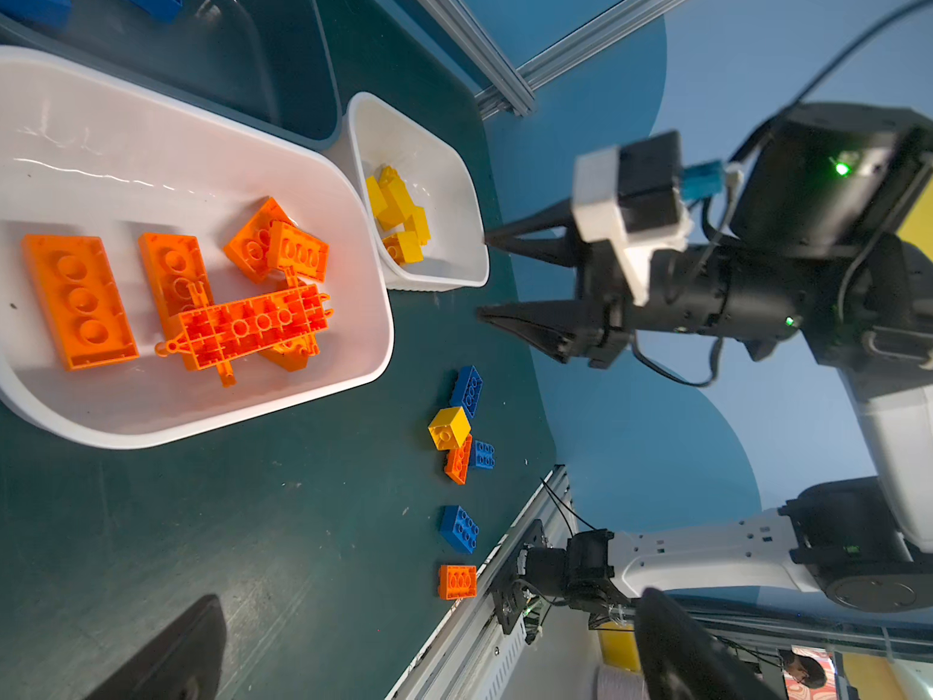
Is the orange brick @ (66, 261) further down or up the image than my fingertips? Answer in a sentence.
In the image, the orange brick @ (66, 261) appears further up.
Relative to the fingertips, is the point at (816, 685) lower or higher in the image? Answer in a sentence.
In the image, the point at (816, 685) appears lower than the fingertips.
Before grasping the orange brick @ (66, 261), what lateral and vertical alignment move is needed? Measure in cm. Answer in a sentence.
Relative to where the gripper currently aims, the orange brick @ (66, 261) lies 18.4 cm left and 4.3 cm up.
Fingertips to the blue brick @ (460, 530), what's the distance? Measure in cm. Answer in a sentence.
Right now, the blue brick @ (460, 530) is 38.7 cm from the gripper tips.
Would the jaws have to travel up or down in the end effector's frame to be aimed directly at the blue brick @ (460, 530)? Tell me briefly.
Move down.
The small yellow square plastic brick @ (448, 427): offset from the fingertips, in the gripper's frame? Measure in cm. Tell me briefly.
You'd move 2.7 cm right, 17.4 cm down and 33.1 cm forward.
